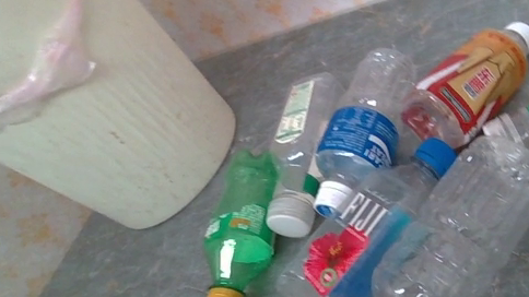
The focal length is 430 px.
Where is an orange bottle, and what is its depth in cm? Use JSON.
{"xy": [472, 82], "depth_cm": 31.4}
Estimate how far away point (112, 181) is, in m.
0.468
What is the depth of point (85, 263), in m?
0.584
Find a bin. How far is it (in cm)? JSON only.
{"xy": [95, 137], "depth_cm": 42.7}
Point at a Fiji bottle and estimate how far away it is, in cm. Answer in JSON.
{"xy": [351, 251], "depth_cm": 28.7}
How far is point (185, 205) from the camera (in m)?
0.526
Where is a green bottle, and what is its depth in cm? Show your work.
Position in the image: (237, 225)
Endpoints: (206, 231), (273, 235)
Span in pixels = sqrt((273 - 206)**2 + (235 - 231)**2) = 67 px
Real span ~ 6.0 cm
Distance = focal length * real span / span in pixels = 430 * 6.0 / 67 = 38.5 cm
